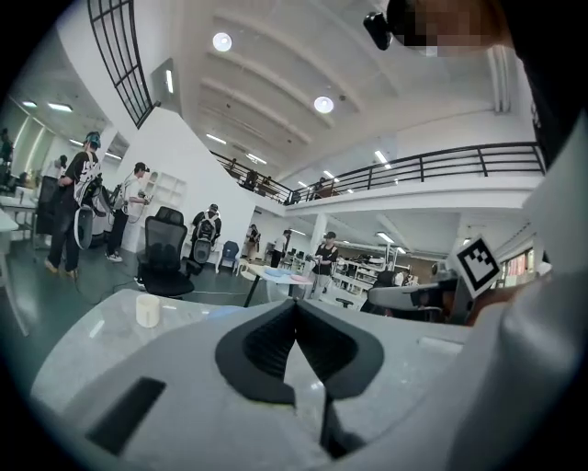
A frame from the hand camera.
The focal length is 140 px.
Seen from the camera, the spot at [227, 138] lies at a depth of 5.0 meters.
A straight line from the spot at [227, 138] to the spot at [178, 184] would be 3.7 meters long.
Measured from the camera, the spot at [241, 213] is 3.7 meters away.
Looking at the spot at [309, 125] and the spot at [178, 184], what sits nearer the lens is the spot at [178, 184].
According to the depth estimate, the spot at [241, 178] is 5.1 meters from the camera.
